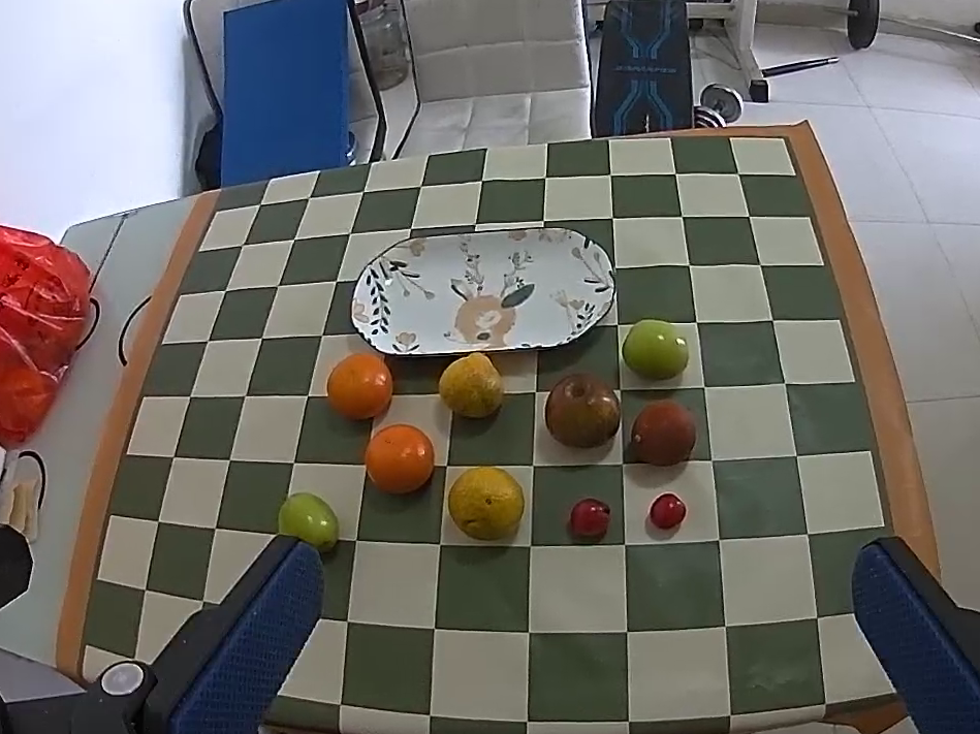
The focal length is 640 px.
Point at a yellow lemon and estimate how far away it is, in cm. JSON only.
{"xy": [485, 498], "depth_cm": 47.7}
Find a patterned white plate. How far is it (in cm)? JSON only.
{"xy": [491, 288], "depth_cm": 65.0}
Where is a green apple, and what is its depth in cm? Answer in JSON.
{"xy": [652, 349], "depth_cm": 56.1}
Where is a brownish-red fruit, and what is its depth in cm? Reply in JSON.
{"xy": [663, 433], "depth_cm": 51.2}
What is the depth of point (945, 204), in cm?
168.9
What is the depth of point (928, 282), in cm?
153.5
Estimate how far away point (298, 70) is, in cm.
110.6
